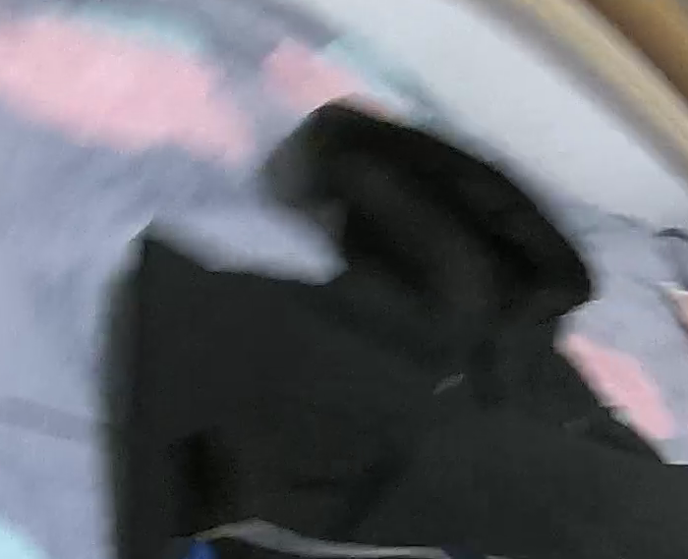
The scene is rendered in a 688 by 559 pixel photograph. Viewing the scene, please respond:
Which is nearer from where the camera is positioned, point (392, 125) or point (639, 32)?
point (392, 125)

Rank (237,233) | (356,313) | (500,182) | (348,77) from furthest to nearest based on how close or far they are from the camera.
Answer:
(348,77) → (500,182) → (237,233) → (356,313)

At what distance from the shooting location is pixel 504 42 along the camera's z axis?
81.8 centimetres

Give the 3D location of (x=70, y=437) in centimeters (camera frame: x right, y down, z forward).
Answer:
(-9.7, 5.3, 19.4)

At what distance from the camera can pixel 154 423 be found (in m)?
0.193

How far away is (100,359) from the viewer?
0.229 m

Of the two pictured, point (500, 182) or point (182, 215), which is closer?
point (182, 215)

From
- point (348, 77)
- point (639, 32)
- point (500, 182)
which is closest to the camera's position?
point (500, 182)

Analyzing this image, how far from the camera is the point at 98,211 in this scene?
0.961 ft

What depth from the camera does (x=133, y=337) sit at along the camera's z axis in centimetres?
21.7

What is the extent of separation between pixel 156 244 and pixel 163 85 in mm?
232

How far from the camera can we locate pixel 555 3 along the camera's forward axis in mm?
764

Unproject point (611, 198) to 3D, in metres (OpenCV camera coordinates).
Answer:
(0.475, -0.159, 1.015)

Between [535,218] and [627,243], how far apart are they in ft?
1.671

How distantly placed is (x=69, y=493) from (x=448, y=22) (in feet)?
2.580

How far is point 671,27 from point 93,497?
0.983 meters

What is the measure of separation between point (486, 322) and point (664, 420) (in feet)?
1.028

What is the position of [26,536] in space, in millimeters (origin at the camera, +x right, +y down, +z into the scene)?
(-99, 75, 157)

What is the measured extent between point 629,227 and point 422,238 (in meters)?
0.702

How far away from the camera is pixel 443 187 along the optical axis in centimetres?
47.0

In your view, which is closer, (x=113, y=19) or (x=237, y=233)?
(x=237, y=233)

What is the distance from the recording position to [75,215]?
11.05 inches

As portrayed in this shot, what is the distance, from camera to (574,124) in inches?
36.04
